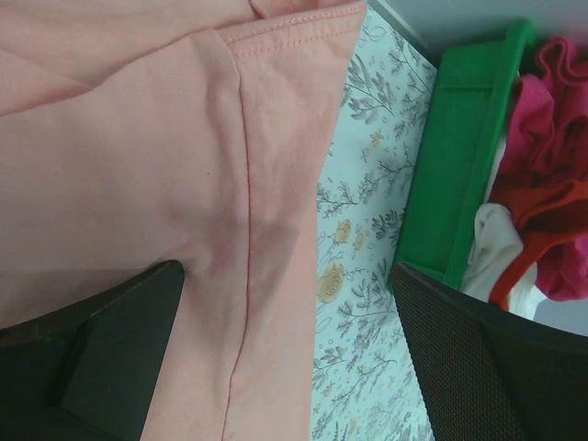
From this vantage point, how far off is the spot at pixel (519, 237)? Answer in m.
~0.231 metres
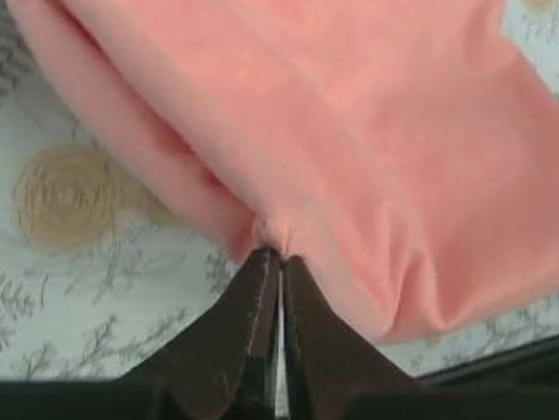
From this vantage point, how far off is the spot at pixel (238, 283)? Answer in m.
~0.124 metres
